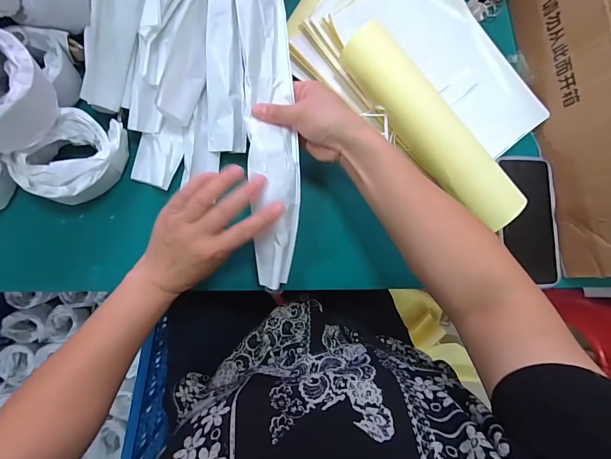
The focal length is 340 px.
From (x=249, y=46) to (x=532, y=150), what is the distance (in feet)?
1.30

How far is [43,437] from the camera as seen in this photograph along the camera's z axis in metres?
0.27

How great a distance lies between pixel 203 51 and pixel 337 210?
23.6 centimetres

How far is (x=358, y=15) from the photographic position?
1.511 ft

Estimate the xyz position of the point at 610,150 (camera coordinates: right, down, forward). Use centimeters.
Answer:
(35.9, -9.3, 39.9)

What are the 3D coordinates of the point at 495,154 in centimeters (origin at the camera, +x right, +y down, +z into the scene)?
(26.1, -10.3, 46.5)

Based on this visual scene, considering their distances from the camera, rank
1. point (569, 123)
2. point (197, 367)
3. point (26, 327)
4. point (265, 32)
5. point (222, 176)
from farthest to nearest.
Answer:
point (26, 327), point (197, 367), point (569, 123), point (265, 32), point (222, 176)

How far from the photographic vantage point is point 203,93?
389 mm

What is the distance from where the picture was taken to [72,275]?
1.259ft

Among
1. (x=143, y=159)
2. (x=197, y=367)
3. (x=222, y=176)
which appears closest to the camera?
(x=222, y=176)

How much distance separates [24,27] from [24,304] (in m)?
0.81

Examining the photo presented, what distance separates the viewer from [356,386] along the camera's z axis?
0.856 ft

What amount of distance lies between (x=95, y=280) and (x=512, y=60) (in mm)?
615

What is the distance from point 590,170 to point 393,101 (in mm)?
260

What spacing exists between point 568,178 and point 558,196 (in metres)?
0.03

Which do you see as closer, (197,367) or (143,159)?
(143,159)

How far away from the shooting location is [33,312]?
91.5 centimetres

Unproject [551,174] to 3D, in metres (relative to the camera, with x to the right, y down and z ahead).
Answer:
(0.330, -0.074, 0.455)

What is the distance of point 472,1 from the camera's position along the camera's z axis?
48.5 centimetres

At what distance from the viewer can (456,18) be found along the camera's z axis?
0.46m

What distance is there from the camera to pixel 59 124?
0.35m

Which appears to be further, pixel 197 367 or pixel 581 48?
pixel 197 367

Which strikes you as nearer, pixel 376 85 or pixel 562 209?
pixel 376 85
